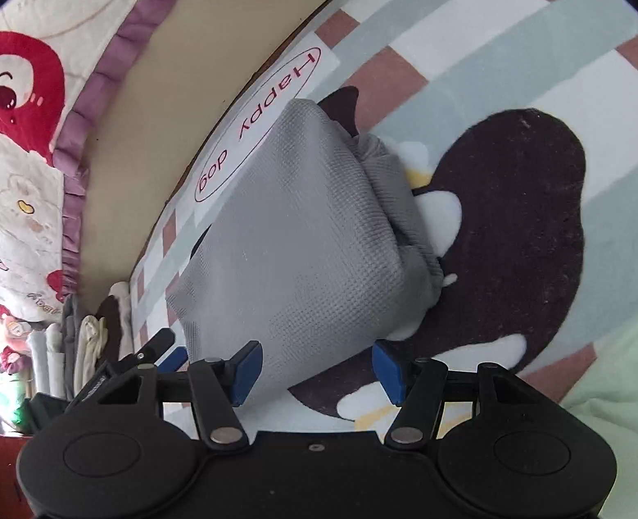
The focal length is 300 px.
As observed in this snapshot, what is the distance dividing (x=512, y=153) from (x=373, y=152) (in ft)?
0.28

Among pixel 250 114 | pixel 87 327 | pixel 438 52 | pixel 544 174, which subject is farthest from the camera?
pixel 87 327

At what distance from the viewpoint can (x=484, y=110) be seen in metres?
0.14

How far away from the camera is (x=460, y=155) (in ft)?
0.51

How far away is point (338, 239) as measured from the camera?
14.7 cm

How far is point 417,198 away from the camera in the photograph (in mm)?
172

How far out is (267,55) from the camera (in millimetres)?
334

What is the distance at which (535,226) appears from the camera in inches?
4.76

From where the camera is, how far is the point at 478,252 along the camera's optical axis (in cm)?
14.2

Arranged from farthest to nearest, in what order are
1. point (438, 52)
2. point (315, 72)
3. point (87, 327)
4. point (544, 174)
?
point (87, 327), point (315, 72), point (438, 52), point (544, 174)

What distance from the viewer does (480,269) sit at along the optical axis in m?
0.14

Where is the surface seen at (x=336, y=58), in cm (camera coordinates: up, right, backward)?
(19.7, 1.8, -24.5)

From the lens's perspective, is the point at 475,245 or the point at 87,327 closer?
the point at 475,245

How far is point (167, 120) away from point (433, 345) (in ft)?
1.45

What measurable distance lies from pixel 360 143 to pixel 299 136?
1.58 inches

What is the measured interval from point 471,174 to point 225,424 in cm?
16.5

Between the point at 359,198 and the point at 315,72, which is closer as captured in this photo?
the point at 359,198

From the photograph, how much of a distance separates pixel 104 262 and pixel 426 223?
0.71m

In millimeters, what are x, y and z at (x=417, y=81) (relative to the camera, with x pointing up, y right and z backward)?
(130, 71, -181)

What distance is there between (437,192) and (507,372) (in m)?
0.11

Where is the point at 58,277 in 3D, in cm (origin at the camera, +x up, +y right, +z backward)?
(-3.1, -66.0, -54.6)

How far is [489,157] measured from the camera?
0.465 ft

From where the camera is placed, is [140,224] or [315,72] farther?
[140,224]
